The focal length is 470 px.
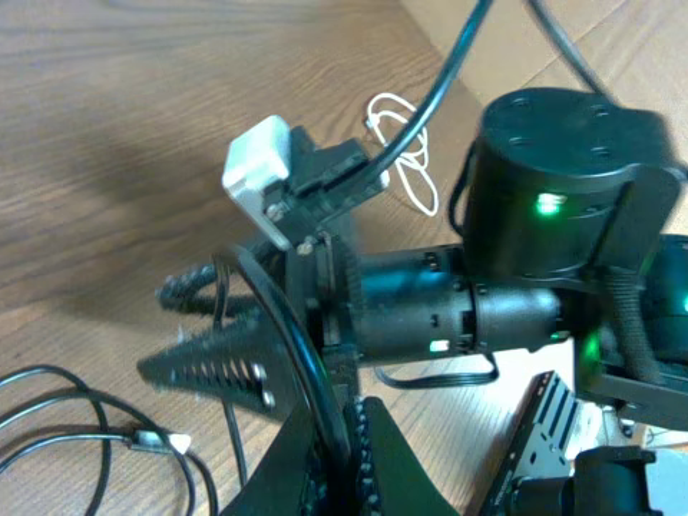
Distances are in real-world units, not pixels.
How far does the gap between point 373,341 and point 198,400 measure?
215 mm

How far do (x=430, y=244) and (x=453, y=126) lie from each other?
10.65 inches

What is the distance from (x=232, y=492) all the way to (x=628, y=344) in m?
0.293

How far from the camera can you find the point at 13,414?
293 mm

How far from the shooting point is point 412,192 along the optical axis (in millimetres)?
637

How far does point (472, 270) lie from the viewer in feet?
0.667

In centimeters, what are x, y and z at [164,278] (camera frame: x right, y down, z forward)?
(-15.0, 1.7, 38.7)

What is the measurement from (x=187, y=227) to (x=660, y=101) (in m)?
0.717

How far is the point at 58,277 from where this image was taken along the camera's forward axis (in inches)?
13.46

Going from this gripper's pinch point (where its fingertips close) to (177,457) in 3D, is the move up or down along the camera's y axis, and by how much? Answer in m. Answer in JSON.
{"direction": "down", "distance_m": 0.111}

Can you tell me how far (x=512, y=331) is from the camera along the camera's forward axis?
21.6cm

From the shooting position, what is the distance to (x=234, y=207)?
0.459 metres

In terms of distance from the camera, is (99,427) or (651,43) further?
(651,43)

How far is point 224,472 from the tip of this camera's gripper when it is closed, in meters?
0.300

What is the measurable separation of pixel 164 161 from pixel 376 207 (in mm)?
257

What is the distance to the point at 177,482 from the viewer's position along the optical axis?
0.330m

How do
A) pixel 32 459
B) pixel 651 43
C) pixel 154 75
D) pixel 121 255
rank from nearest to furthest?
pixel 32 459 → pixel 121 255 → pixel 154 75 → pixel 651 43

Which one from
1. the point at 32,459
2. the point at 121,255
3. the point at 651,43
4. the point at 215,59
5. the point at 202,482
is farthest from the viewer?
the point at 651,43

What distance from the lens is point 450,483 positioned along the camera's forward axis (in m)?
0.466

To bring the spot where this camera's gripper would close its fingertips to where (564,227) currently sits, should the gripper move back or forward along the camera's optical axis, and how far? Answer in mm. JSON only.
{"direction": "forward", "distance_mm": 72}

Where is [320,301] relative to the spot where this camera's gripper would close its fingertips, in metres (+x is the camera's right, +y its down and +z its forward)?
(-0.008, -0.016, 0.100)

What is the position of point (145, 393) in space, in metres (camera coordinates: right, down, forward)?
(-0.147, 0.100, 0.343)

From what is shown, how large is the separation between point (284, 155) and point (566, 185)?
100 mm

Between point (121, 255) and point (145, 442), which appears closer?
point (145, 442)

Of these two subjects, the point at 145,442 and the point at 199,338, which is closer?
the point at 199,338

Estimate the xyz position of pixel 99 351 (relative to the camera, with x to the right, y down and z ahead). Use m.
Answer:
(-0.178, 0.068, 0.337)

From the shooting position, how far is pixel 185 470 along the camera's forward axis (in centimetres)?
33.3
